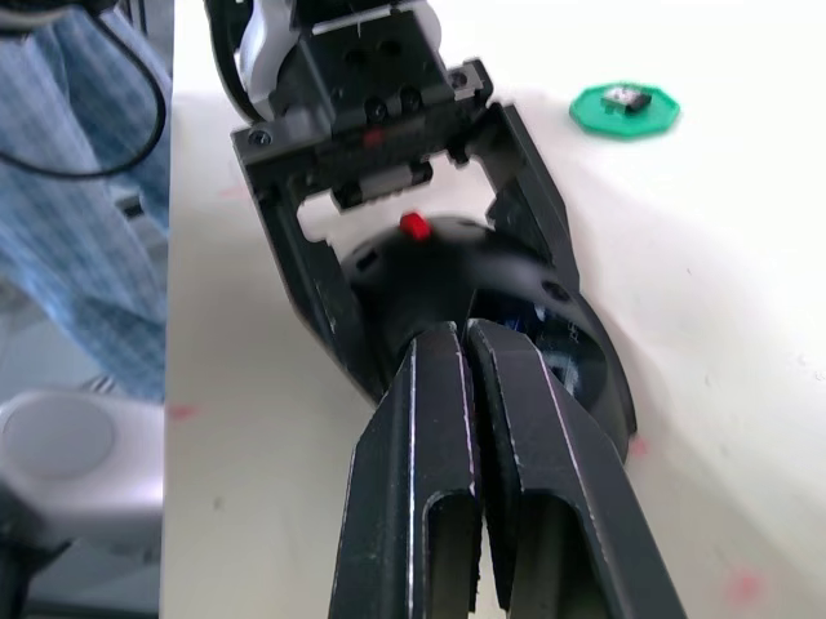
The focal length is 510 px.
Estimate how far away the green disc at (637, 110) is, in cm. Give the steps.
Actual size ≈ 4.5 cm
Opposite edges: (571, 110), (679, 110)
Apparent size = 679 - 571 = 108 px
Distance = focal length · actual size / apparent size = 510 · 4.5 / 108 = 21.2 cm
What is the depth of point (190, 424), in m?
0.144
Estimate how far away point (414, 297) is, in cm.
13.0
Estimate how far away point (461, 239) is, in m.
0.141
